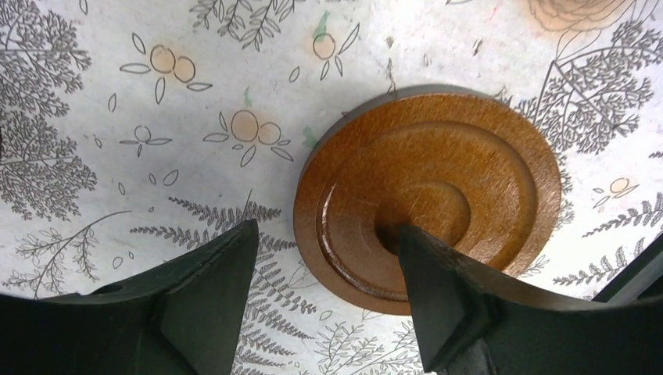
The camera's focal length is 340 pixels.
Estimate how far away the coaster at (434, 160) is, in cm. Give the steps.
True size: about 10.6 cm
Opposite edges: (297, 241), (550, 149)
Size in the image = sqrt((550 - 297)^2 + (241 - 149)^2) = 269 px
Depth = focal length * true size / size in the image = 340 * 10.6 / 269 = 13.4 cm
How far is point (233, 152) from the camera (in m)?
0.138
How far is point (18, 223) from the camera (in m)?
0.154
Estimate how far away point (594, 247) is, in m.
0.161
